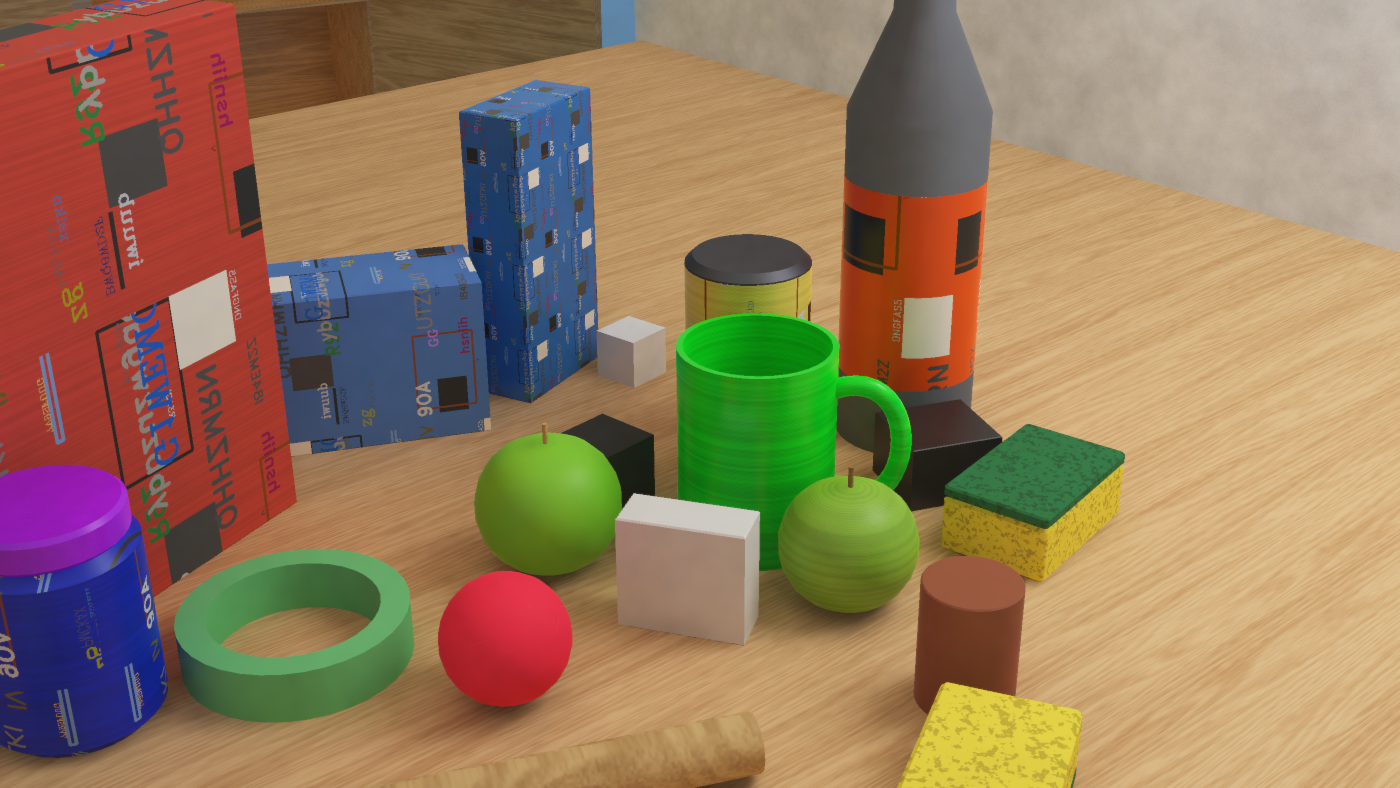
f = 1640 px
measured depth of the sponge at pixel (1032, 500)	78.7 cm
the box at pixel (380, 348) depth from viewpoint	89.7 cm
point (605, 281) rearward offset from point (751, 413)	38.3 cm
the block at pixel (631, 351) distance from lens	97.8 cm
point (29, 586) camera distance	63.2 cm
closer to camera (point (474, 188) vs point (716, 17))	point (474, 188)
